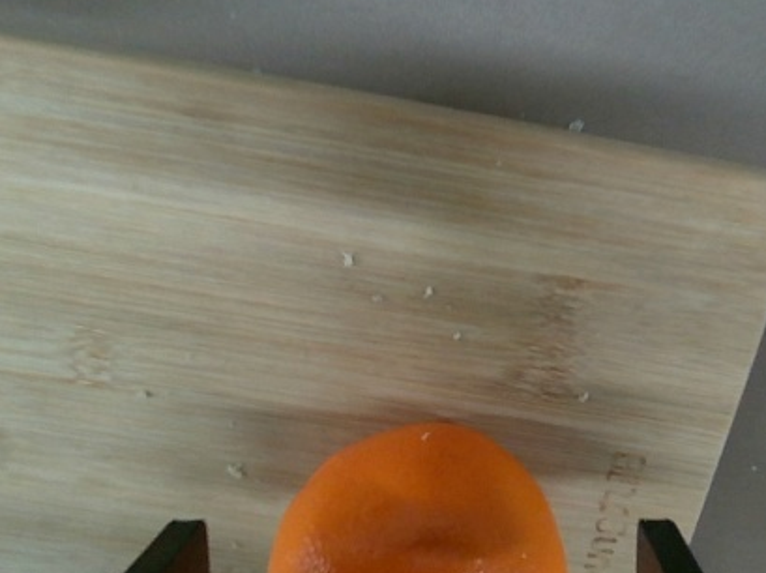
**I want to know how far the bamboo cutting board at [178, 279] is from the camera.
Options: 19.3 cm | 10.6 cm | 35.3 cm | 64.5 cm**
19.3 cm

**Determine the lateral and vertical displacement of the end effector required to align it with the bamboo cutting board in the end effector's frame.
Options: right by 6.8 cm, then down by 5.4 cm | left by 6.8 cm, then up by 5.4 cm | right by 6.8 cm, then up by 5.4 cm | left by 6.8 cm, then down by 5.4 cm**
left by 6.8 cm, then up by 5.4 cm

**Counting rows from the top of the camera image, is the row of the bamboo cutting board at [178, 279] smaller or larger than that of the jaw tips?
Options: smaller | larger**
smaller

